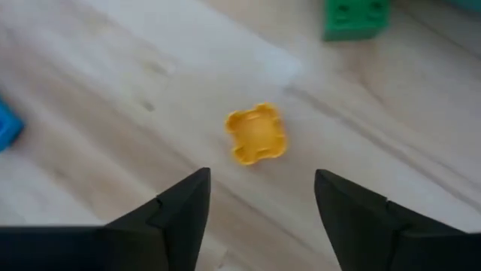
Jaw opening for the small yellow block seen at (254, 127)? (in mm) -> 30
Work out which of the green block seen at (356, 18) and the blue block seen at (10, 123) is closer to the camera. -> green block
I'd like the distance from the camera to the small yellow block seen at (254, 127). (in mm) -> 148
